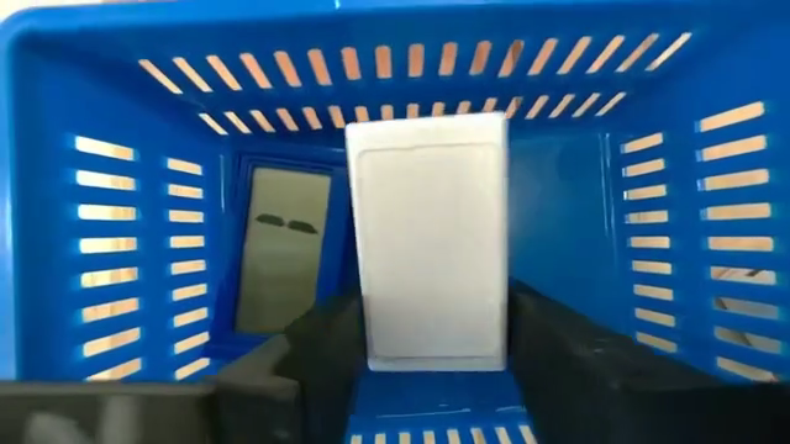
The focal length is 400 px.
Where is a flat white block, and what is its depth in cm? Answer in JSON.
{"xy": [427, 241], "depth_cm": 9.5}
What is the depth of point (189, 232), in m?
0.111
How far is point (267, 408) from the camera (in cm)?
4.5
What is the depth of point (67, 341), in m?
0.075
